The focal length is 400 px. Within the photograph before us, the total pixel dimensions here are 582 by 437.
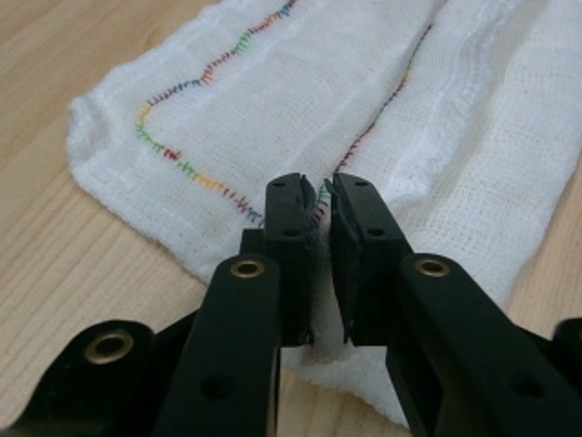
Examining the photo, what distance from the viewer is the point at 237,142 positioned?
0.155 metres

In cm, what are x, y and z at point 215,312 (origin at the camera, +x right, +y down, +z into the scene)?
(-1.2, 1.5, 6.5)

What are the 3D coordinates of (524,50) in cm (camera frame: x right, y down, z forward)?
(9.5, -6.8, 15.9)

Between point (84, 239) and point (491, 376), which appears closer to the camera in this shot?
point (491, 376)

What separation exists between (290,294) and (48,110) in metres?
0.145

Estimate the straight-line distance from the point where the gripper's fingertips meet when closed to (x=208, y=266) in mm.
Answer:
44

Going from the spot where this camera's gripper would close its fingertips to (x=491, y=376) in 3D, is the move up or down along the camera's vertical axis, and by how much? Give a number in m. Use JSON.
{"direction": "down", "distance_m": 0.019}

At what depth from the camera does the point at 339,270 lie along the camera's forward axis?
9.6 cm

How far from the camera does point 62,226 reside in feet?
0.467

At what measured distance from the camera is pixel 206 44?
0.181m

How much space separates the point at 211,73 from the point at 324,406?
13.9cm

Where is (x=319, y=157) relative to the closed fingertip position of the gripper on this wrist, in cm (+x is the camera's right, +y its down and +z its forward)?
(0.1, -2.5, 3.7)

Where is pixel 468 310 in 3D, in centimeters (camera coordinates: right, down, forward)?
(2.9, 1.5, 6.5)

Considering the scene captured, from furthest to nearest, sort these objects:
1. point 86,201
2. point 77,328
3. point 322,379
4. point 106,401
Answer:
point 86,201
point 77,328
point 322,379
point 106,401

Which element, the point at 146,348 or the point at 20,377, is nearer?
the point at 146,348

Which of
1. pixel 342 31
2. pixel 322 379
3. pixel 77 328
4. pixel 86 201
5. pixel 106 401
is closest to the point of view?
pixel 106 401

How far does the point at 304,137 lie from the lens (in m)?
0.156

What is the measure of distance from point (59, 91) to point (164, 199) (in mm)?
77

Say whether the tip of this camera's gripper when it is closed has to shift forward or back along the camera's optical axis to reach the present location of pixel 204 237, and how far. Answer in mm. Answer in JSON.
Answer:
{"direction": "forward", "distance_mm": 20}

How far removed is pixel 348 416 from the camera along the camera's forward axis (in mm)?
106

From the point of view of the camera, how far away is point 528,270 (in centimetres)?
13.7

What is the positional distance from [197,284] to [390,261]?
0.242 feet

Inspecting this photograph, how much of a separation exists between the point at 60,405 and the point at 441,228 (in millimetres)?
99

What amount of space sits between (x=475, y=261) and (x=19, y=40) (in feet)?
0.711

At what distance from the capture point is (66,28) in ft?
0.620

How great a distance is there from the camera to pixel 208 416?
47mm

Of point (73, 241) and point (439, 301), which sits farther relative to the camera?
point (73, 241)
